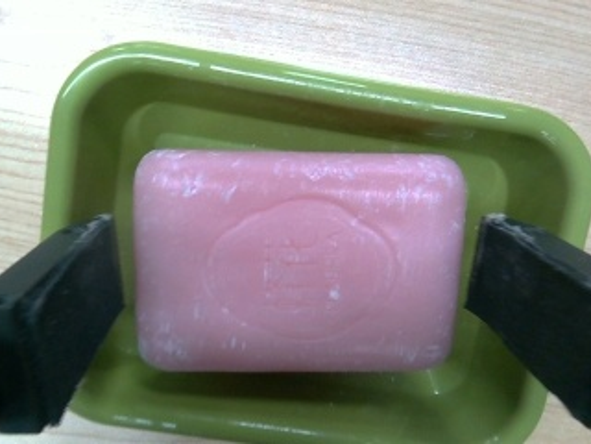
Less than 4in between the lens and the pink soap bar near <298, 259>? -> yes
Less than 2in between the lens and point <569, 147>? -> no
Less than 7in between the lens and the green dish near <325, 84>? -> yes
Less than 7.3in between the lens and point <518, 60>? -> yes
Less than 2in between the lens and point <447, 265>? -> no
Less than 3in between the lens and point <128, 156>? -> no
